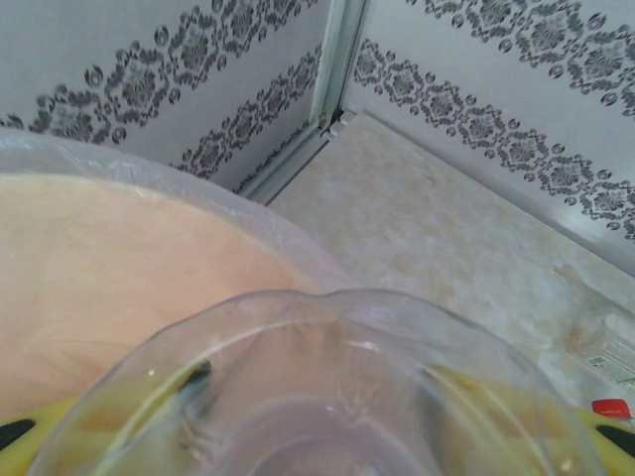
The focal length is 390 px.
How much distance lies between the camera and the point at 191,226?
0.150 metres

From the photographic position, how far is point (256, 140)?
1.676 feet

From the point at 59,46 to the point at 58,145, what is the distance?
11.8 centimetres

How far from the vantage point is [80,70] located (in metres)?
0.245

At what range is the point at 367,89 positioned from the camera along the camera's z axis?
22.43 inches

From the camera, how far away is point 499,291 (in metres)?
0.481

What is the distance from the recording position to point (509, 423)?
71 mm

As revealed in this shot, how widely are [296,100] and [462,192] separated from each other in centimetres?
26.7

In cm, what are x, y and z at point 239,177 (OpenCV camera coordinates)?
(-9.7, -8.8, 53.3)

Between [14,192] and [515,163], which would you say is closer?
[14,192]

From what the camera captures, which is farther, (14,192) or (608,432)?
(14,192)

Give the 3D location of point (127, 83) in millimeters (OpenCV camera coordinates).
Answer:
(-133, -114, 281)

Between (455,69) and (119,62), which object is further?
(455,69)

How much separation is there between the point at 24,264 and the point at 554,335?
0.519 metres

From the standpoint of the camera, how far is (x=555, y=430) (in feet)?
0.209

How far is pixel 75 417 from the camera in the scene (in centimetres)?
6.6

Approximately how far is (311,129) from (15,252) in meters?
0.496

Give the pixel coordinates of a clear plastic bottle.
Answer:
(327, 377)
